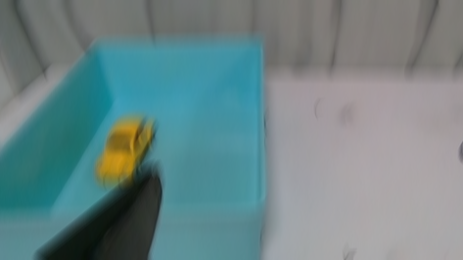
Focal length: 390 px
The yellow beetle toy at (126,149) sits 39.5 cm from the gripper's fingertips.
